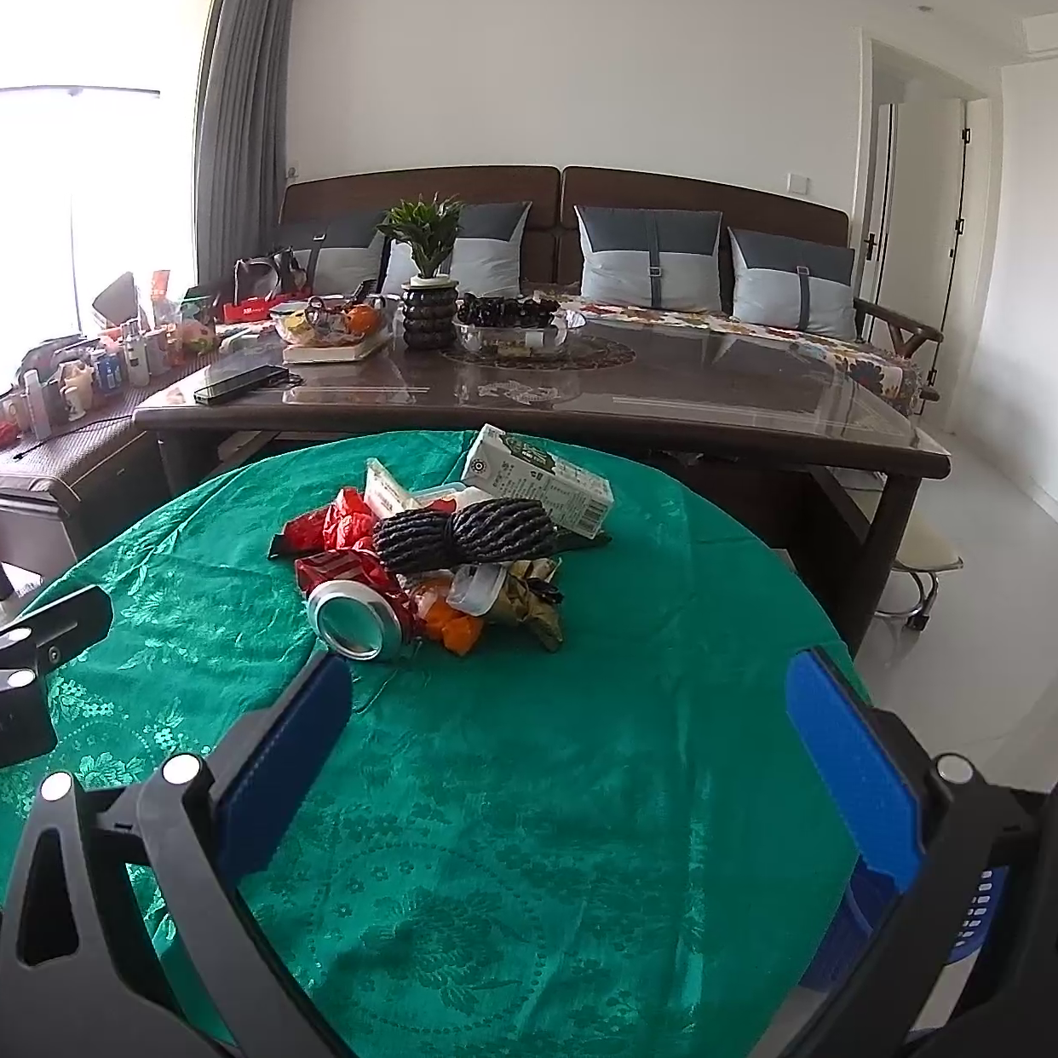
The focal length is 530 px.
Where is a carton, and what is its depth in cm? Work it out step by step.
Pixel: (538, 480)
Edge pixels: (468, 451), (606, 516)
Size in pixels = √((606 - 468)² + (516 - 451)²) = 153 px
Physical size ≈ 12.3 cm
Distance from the camera = focal length · physical size / size in pixels = 530 · 12.3 / 153 = 42.6 cm
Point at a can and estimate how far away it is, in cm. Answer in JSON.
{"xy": [355, 616], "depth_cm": 30.3}
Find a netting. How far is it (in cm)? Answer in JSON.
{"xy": [466, 535], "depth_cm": 31.7}
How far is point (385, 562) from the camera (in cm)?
31.9
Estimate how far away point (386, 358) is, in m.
0.86
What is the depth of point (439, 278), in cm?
87.8
